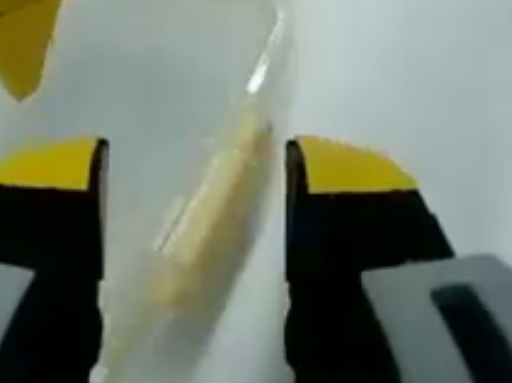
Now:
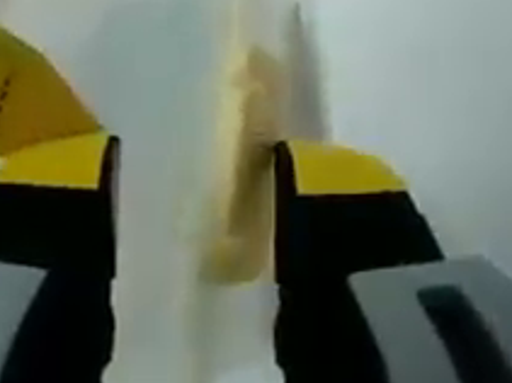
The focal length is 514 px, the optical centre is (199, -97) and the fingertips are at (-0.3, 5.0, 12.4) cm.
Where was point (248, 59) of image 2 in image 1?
[255, 135]
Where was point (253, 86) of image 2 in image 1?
[251, 160]
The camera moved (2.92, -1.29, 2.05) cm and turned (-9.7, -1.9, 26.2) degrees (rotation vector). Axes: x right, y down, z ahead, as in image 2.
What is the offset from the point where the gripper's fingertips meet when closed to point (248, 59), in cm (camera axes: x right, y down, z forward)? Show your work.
Same point in image 1: (255, 135)
Lens distortion: too large to triangulate
Estimated depth ~ 13.4 cm
Right of the camera = (x - centre x) * depth / focal length = (248 - 199) * 13.4 / 514 = 1.3 cm
Down from the camera = (y - centre y) * depth / focal length = (59 - (-97)) * 13.4 / 514 = 4.1 cm
Offset = (right, down, depth) - fingertips = (1.3, 4.1, 13.4) - (-0.3, 5.0, 12.4) = (1.6, -0.9, 1.0) cm
Between the fingers? maybe
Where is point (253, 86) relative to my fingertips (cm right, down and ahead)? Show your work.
Same point in image 1: (251, 160)
Lens distortion: too large to triangulate
Estimated depth ~ 13.0 cm
Right of the camera ~ 1.4 cm
Down from the camera ~ 4.9 cm
Offset = (right, down, depth) - fingertips = (1.4, 4.9, 13.0) - (-0.3, 5.0, 12.4) = (1.7, -0.1, 0.6) cm
Between the fingers? maybe
